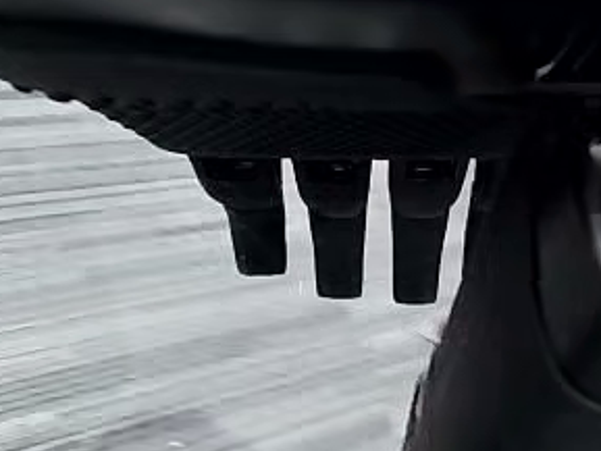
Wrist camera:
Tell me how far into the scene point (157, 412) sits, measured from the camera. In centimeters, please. ~56.5 cm
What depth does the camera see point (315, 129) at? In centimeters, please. ~8.6 cm
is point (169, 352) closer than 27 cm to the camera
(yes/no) no
